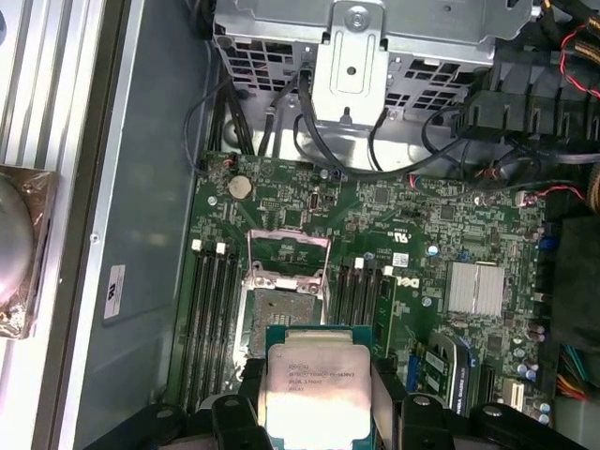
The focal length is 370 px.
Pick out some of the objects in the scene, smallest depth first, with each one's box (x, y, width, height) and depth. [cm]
1. black cable: [537, 6, 26, 42]; 23.6 cm
2. black cable: [506, 138, 94, 27]; 24.0 cm
3. black cable: [182, 77, 49, 99]; 28.8 cm
4. black cable: [494, 156, 48, 22]; 30.9 cm
5. black cable: [421, 106, 42, 61]; 31.2 cm
6. metal CPU socket: [248, 289, 74, 68]; 31.6 cm
7. green expansion card: [167, 155, 384, 259]; 31.8 cm
8. black cable: [415, 179, 165, 20]; 31.8 cm
9. black cable: [258, 74, 39, 83]; 32.0 cm
10. black cable: [368, 108, 20, 64]; 33.0 cm
11. black cable: [225, 78, 29, 77]; 33.9 cm
12. clear plastic package: [0, 166, 58, 173]; 34.2 cm
13. black cable: [206, 67, 23, 86]; 34.4 cm

